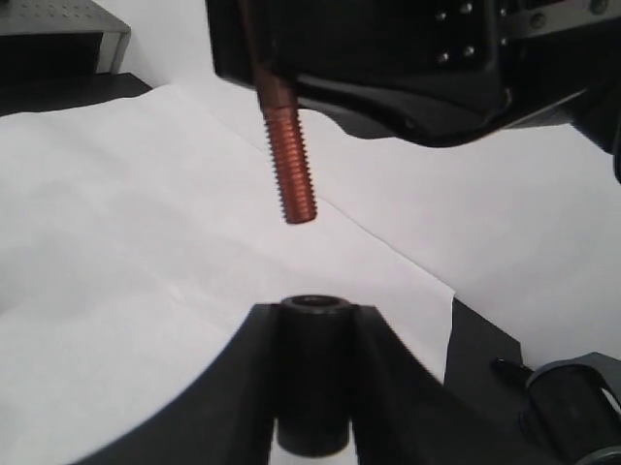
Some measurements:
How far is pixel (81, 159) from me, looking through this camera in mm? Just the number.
553
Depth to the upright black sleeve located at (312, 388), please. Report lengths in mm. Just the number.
104
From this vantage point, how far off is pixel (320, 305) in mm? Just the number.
110
